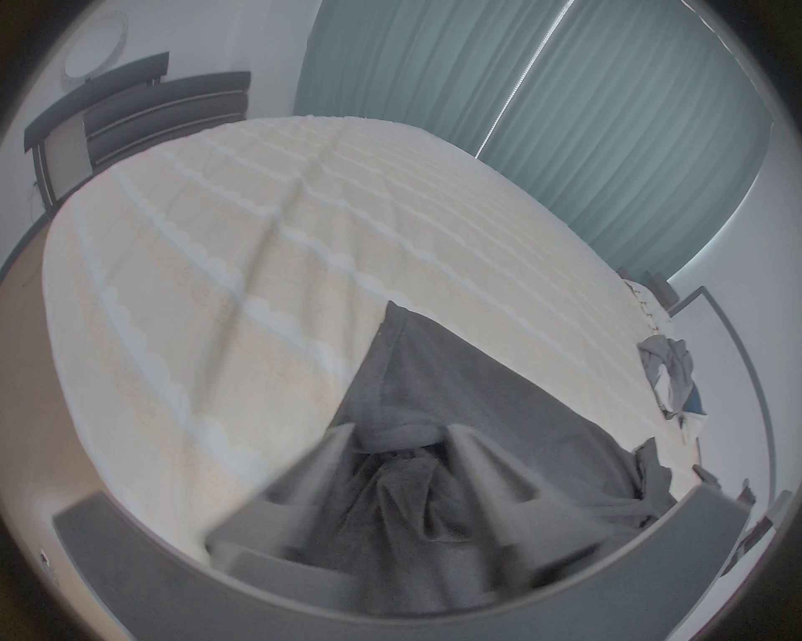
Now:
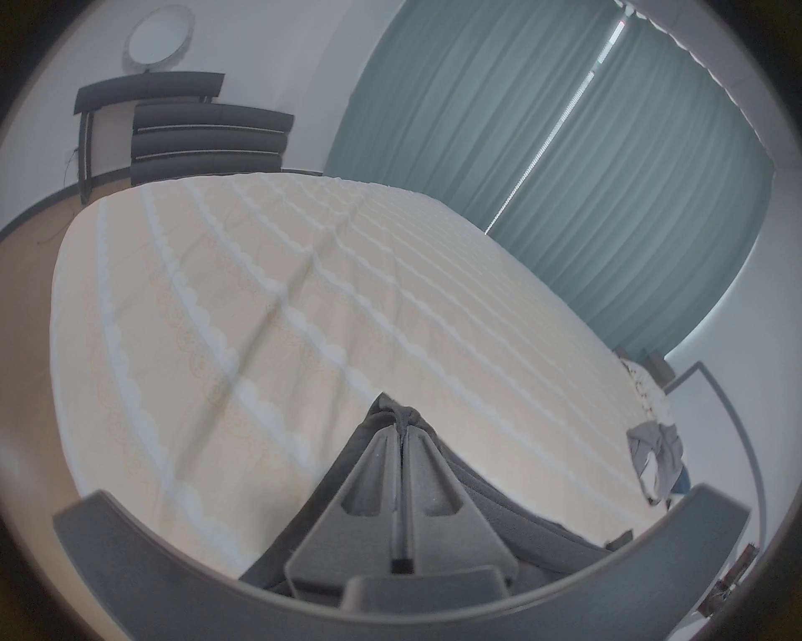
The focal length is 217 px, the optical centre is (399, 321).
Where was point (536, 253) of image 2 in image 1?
[530, 175]
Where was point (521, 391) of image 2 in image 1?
[534, 294]
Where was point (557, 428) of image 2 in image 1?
[572, 331]
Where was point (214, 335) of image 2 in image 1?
[213, 263]
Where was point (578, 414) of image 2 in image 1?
[589, 321]
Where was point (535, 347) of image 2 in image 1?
[540, 257]
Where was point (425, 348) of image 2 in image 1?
[432, 252]
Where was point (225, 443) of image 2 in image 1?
[241, 361]
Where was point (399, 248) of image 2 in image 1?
[388, 169]
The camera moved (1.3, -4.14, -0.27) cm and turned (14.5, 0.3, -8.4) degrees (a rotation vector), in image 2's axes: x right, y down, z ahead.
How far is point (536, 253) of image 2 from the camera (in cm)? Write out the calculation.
In image 1: (530, 175)
Lens distortion: too large to triangulate
Estimated depth ≈ 129.3 cm
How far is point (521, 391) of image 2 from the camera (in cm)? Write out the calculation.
In image 1: (534, 294)
Lens distortion: too large to triangulate
Estimated depth ≈ 28.3 cm
